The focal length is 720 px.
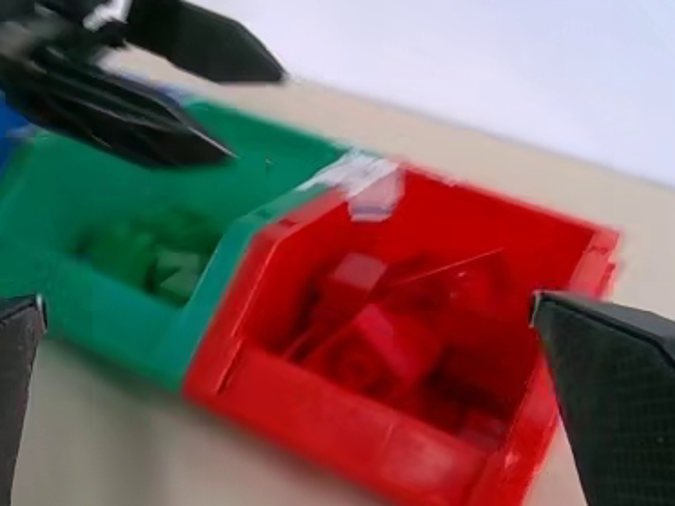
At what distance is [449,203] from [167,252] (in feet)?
0.46

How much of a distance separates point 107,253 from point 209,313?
0.11 meters

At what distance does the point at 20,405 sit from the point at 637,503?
0.07m

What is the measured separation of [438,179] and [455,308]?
65 millimetres

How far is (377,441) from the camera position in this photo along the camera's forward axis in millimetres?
246

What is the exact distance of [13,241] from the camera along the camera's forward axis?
29.3cm

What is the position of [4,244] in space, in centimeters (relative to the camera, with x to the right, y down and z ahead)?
(-14.2, -0.4, 29.2)

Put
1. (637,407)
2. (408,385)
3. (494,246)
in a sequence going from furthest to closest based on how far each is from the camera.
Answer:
(494,246) → (408,385) → (637,407)

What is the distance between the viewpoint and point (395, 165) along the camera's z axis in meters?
0.36

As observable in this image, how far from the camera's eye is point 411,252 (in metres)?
0.37

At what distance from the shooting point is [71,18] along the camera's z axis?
0.870ft

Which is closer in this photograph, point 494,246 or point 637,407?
point 637,407

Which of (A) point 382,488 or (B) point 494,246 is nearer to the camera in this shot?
(A) point 382,488

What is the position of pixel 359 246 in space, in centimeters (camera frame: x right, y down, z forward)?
(0.9, -0.3, 33.9)

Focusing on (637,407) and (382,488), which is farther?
(382,488)

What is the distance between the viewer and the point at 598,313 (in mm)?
91

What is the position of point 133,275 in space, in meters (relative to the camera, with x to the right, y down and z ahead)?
(-0.098, 0.011, 0.333)

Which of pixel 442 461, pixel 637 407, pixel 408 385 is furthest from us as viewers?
pixel 408 385

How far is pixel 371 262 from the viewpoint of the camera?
30.7 centimetres

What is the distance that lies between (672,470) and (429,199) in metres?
0.29

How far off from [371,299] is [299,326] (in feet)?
0.10

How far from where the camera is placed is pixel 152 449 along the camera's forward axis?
0.26 metres

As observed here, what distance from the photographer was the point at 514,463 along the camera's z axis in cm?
22.6
